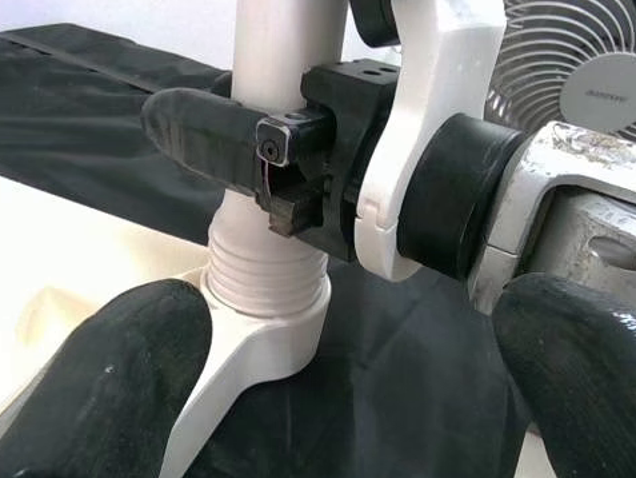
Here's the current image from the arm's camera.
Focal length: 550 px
**Question:** Give me the range from the camera to the threaded collar at (x=266, y=275).
A: 19.7 inches
B: 9.1 inches
C: 4.2 inches
D: 42.6 inches
**Answer:** B

**Question:** Kindly provide the distance between the threaded collar at (x=266, y=275) and pixel (x=419, y=457).
A: 33.5 inches
B: 8.2 inches
C: 16.6 inches
D: 4.0 inches
**Answer:** D

**Question:** Could you estimate how far pixel (x=379, y=394) is from the camera?
A: 47.9 inches
B: 17.1 inches
C: 10.2 inches
D: 28.6 inches
**Answer:** C

**Question:** whether pixel (x=554, y=242) is farther from the viewer than pixel (x=428, y=389)
A: No
B: Yes
**Answer:** A

**Question:** How far away from the viewer does pixel (x=419, y=457) sit?
A: 9.1 inches
B: 19.8 inches
**Answer:** A

**Question:** So how far away from us is pixel (x=558, y=218) in this picture?
A: 4.7 inches
B: 2.4 inches
**Answer:** A

